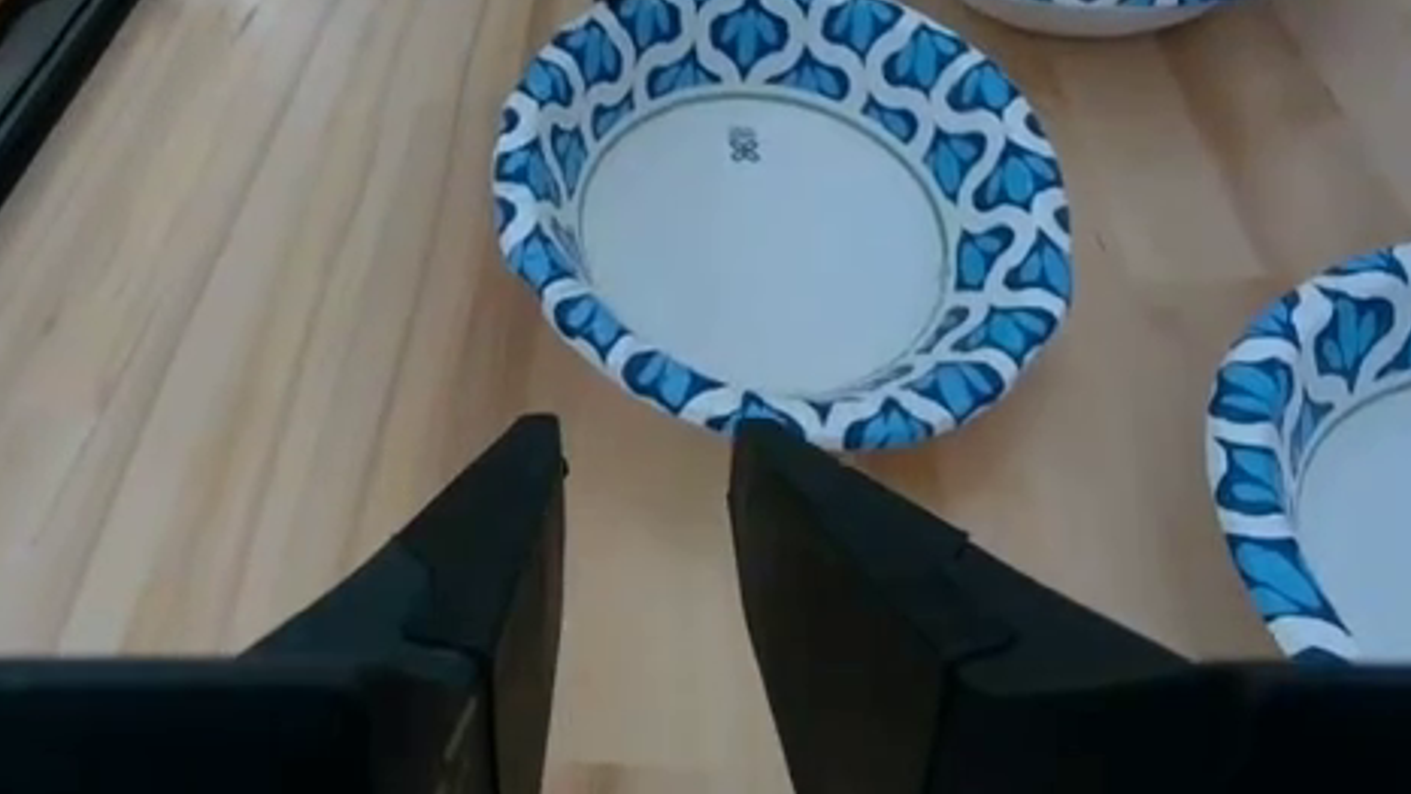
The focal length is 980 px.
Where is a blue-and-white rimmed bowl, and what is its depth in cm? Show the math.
Location: (785, 210)
Edge pixels: (495, 209), (1067, 209)
Span in the image = 1067 − 495 = 572 px
Real span ≈ 17.8 cm
Distance from the camera = focal length × real span / span in the image = 980 × 17.8 / 572 = 30.5 cm
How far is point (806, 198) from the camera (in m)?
0.34
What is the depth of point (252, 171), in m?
0.46
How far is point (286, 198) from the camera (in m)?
0.44
